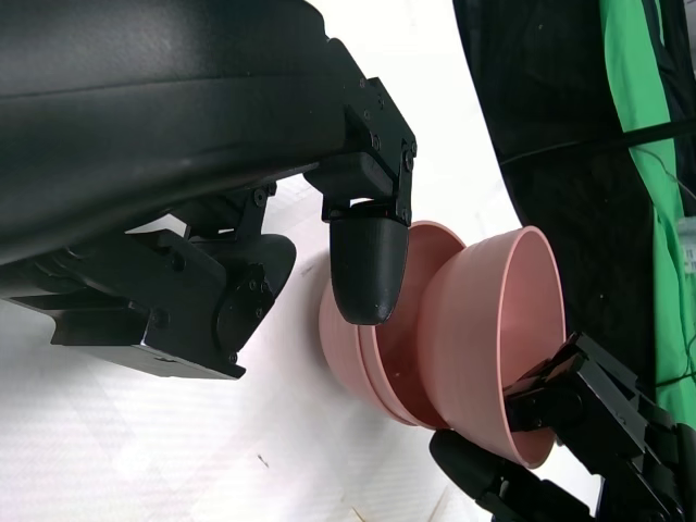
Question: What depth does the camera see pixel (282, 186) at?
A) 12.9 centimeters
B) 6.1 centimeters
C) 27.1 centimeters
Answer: C

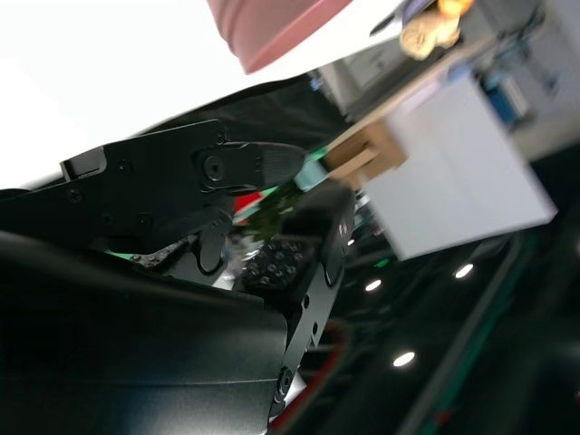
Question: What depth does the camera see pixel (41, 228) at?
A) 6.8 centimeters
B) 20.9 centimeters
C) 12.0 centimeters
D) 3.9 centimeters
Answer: A

